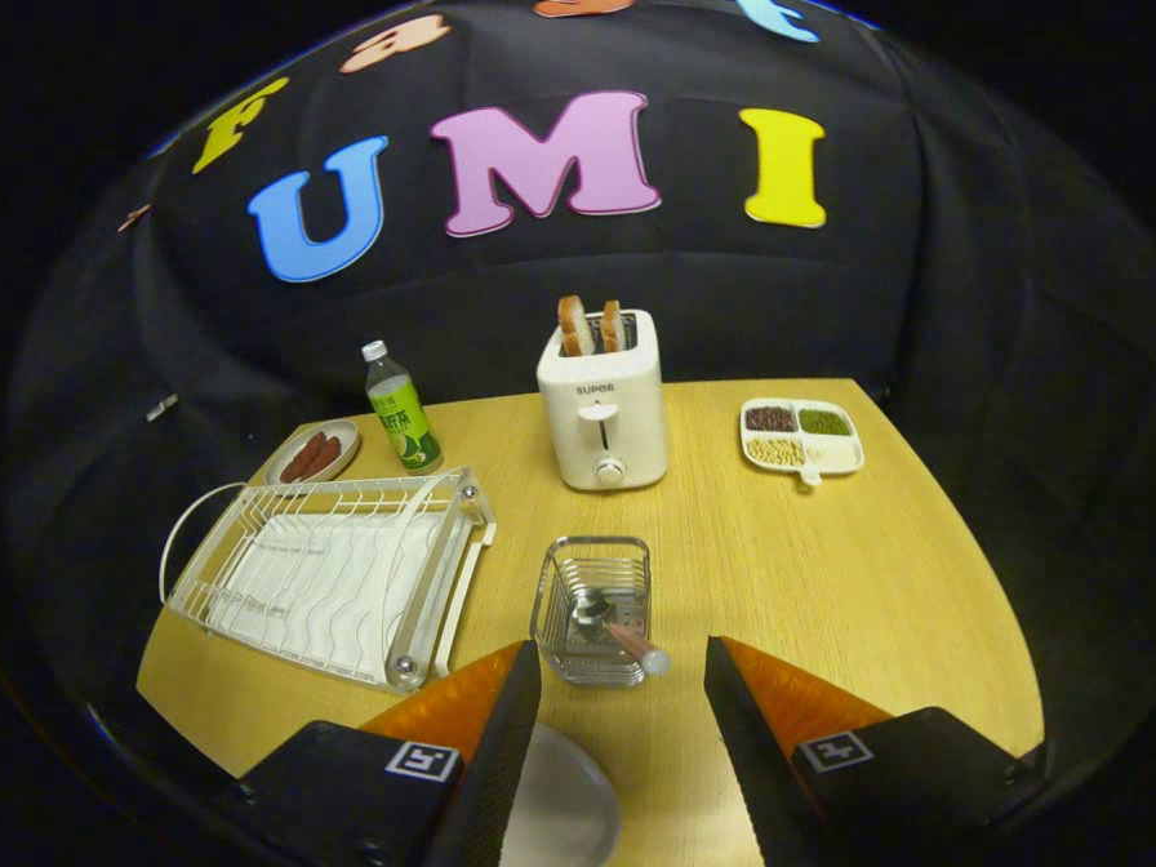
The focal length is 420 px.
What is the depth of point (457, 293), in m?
0.62
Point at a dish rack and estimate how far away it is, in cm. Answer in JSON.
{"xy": [328, 576], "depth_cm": 38.2}
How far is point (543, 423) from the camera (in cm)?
60.9
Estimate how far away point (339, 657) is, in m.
0.29
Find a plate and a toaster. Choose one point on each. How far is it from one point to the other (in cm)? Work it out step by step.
Plate: pixel (338, 430), depth: about 63.9 cm
Toaster: pixel (603, 388), depth: about 38.2 cm
Offset across the image: about 49.8 cm
Depth offset = 63.9 - 38.2 = 25.7 cm
Total distance = sqrt(offset across the image^2 + depth offset^2) = sqrt(49.8^2 + 25.7^2) = 56.0 cm
